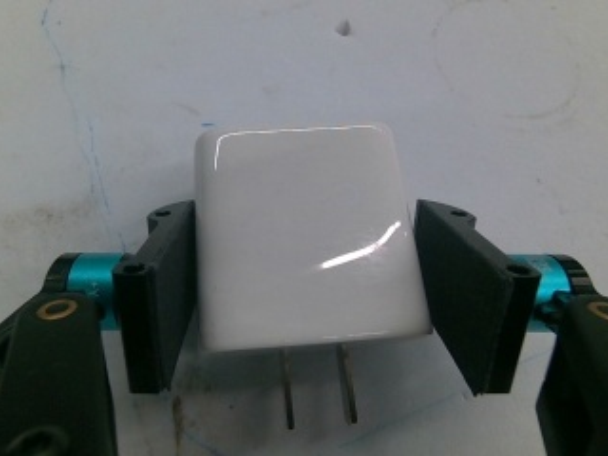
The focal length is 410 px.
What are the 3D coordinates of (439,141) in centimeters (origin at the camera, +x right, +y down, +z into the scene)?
(4.1, -2.6, 12.9)

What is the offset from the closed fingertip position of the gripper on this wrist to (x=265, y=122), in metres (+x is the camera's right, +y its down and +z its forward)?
(-0.012, -0.039, 0.011)

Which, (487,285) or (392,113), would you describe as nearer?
(487,285)

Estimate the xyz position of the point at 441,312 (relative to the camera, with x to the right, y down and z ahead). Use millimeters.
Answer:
(27, 17, 85)

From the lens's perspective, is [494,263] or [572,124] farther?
[572,124]

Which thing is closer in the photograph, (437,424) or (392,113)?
(437,424)

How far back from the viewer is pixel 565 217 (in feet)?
0.410

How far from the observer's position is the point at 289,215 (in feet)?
0.256

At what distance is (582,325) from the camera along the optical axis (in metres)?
0.065

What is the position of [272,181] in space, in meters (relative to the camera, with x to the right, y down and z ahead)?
(-0.006, -0.009, 0.080)

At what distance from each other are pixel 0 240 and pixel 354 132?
9.6cm

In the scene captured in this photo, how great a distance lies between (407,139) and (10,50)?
0.129 metres

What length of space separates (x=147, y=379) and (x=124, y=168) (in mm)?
69

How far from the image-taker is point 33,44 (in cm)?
12.6

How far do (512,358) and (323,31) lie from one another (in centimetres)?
11.4

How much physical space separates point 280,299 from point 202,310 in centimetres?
1.5

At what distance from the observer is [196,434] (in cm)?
9.5

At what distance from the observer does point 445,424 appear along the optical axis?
0.335ft

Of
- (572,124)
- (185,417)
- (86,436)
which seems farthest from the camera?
(572,124)

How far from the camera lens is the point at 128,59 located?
12.7 cm

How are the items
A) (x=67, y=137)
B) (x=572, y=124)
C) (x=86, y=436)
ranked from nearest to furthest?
(x=86, y=436) < (x=67, y=137) < (x=572, y=124)

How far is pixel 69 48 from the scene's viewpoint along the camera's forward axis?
12.7 cm

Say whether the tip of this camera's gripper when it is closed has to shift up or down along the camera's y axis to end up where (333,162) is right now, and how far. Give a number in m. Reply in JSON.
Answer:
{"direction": "up", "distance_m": 0.021}

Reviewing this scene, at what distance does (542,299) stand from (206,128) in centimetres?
9.5

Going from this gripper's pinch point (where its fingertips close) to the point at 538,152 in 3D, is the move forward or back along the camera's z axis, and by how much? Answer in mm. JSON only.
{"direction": "forward", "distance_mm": 18}

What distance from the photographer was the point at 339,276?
3.01 inches

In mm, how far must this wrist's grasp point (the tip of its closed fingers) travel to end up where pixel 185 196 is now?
37
